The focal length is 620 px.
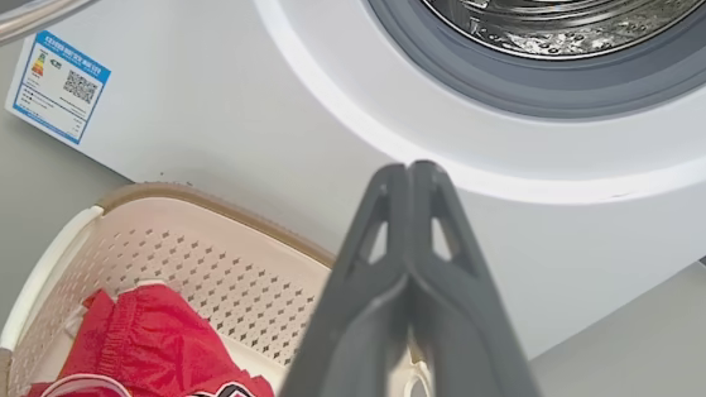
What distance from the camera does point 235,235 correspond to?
54.8 cm

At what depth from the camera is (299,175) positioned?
1.933ft

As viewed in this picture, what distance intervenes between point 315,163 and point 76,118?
0.231 metres

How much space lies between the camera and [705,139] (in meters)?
0.487

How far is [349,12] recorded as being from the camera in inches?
19.28

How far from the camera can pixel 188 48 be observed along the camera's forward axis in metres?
0.523

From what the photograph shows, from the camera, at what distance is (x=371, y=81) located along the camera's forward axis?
524 mm

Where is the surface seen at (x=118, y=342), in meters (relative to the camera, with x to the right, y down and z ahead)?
(-0.191, 0.116, 0.538)

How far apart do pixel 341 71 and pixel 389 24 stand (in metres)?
0.061

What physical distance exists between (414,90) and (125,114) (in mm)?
270

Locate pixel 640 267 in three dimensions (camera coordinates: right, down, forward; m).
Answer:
(0.275, 0.067, 0.575)

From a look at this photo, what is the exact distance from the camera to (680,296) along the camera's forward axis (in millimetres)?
1168

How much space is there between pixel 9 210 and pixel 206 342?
227 mm

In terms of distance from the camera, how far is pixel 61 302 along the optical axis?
50.3cm

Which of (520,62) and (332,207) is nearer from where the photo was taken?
(520,62)

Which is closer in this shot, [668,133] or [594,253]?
[668,133]

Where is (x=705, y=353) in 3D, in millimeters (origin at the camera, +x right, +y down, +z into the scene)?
(642, 287, 1090)

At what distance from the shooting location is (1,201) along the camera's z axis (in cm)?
60.2

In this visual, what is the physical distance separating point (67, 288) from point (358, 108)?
0.268 meters

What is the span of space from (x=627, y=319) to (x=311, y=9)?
2.644 ft
